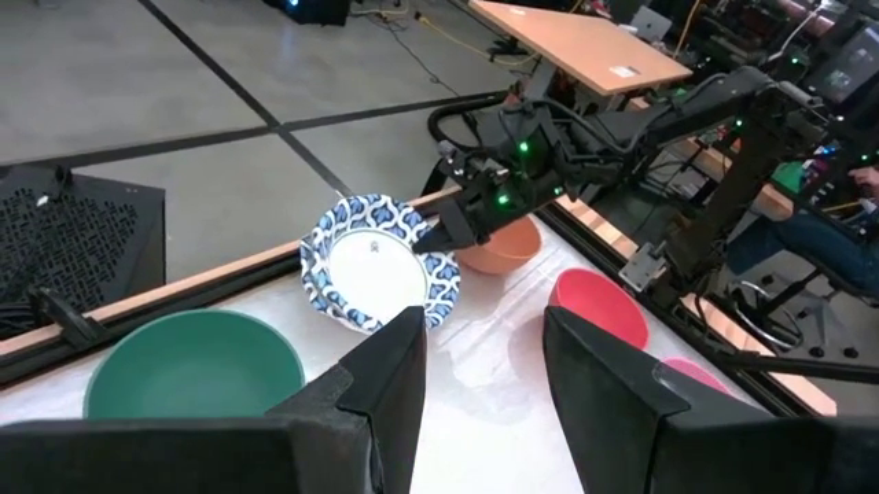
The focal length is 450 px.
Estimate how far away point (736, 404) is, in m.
0.062
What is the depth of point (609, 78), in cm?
201.6
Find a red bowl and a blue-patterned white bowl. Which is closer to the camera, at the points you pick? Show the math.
Red bowl: at (587, 294), depth: about 69.3 cm
Blue-patterned white bowl: at (392, 279), depth: about 58.7 cm
Compare the depths: 58.7 < 69.3
Closer to the camera: blue-patterned white bowl
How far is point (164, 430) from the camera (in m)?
0.035
